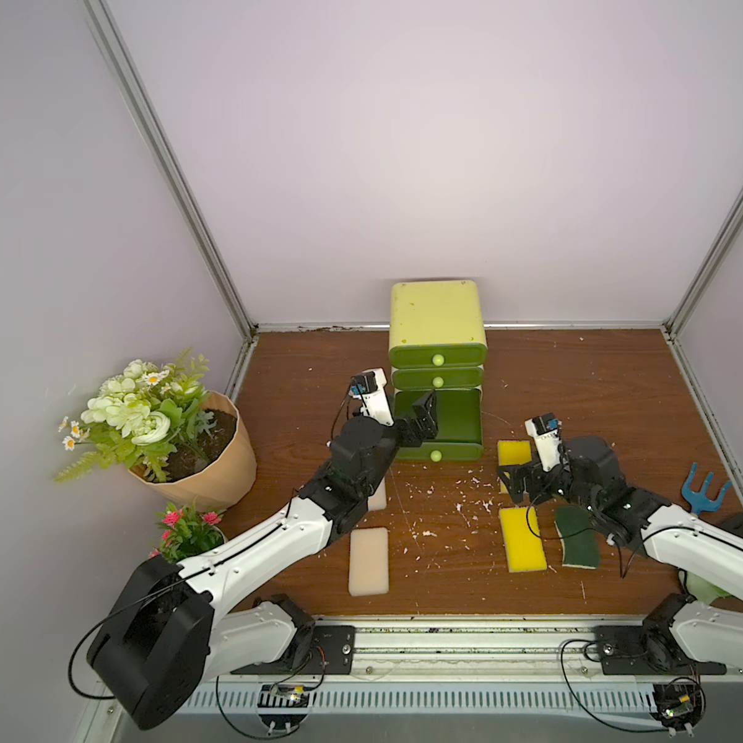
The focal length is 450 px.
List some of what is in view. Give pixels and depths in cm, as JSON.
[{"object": "green middle drawer", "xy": [408, 378], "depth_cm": 97.0}, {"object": "tan paper flower pot", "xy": [214, 465], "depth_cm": 78.0}]
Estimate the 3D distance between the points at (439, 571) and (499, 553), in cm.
12.0
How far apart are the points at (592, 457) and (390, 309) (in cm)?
53.6
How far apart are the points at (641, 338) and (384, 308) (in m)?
0.704
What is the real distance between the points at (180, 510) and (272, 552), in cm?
31.3
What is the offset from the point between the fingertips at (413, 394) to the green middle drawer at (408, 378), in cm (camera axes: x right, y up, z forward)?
-1.9, 2.6, 16.6
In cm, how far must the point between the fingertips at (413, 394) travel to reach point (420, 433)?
9.8
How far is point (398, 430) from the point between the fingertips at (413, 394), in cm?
10.4
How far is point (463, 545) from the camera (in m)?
0.863
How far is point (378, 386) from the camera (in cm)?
70.2
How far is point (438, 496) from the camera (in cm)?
92.7
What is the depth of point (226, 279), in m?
1.124
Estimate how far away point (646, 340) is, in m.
1.223
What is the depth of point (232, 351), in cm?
123.6
